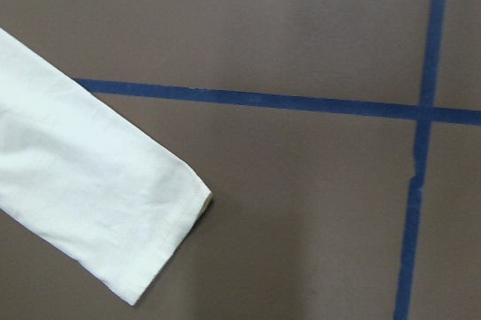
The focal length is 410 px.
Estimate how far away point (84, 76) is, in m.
0.32
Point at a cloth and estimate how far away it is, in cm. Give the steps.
Pixel: (57, 159)
Opposite edges: (9, 214), (95, 97)
Size in the image = √((95 − 9)² + (214 − 97)²) = 145 px
True size ≈ 11.9 cm
Distance = focal length × true size / size in the image = 410 × 11.9 / 145 = 33.6 cm
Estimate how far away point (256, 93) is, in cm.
29.7
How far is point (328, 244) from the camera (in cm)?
29.3
